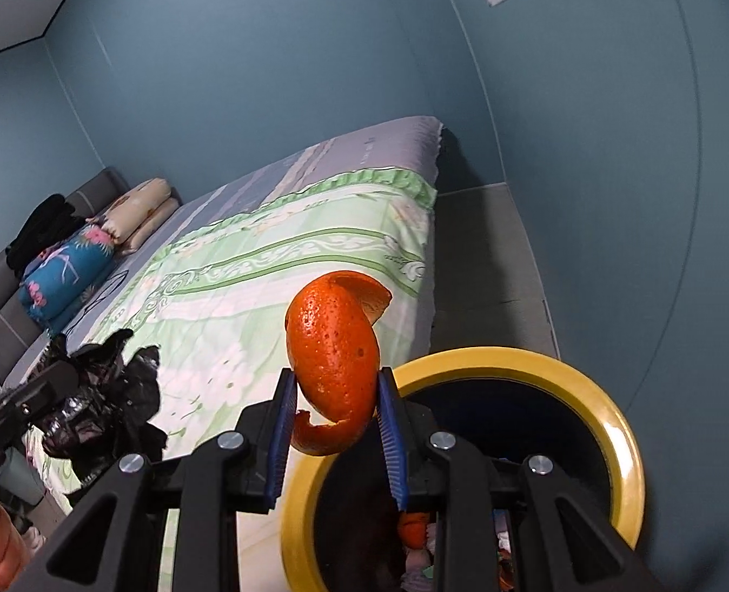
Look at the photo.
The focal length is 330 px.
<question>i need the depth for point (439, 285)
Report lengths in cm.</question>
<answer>119.4 centimetres.</answer>
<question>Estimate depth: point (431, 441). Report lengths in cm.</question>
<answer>7.9 centimetres.</answer>
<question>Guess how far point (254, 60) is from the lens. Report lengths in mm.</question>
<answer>1354 millimetres.</answer>
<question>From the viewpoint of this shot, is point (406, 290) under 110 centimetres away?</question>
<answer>Yes.</answer>
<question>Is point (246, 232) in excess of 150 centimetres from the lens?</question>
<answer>No.</answer>
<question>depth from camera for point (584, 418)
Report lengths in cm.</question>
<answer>20.4 centimetres.</answer>
